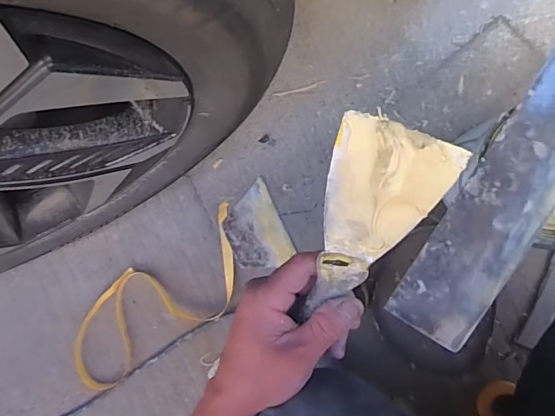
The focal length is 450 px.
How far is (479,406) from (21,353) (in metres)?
0.675

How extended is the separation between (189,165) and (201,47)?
0.282 metres

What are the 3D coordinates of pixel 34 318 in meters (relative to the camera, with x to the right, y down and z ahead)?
(-0.364, 0.167, 0.658)

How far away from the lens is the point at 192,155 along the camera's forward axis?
0.532 meters

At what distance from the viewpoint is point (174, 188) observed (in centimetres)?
66.4

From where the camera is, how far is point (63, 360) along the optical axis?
681 mm

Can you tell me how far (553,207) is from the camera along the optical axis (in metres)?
0.490

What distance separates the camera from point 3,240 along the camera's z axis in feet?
1.724

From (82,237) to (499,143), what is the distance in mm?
557

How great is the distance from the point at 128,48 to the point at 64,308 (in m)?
0.508

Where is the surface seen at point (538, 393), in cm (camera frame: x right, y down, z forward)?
(24.8, 17.7, 45.4)

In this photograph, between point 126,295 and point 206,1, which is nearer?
point 206,1

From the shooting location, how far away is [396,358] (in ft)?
2.150

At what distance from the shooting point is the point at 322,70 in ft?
2.159

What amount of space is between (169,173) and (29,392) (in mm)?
451

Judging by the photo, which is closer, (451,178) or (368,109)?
(451,178)

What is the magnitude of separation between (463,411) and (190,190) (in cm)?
48.9

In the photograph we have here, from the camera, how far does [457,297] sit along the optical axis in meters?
0.498

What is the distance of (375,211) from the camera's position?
0.290 meters

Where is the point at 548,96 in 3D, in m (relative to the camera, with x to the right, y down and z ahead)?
(0.278, -0.115, 0.492)

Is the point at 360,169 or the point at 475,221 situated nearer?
the point at 360,169

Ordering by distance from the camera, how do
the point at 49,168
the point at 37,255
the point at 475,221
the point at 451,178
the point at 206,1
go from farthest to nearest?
1. the point at 37,255
2. the point at 475,221
3. the point at 49,168
4. the point at 451,178
5. the point at 206,1

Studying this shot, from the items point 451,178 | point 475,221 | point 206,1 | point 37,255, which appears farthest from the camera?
point 37,255
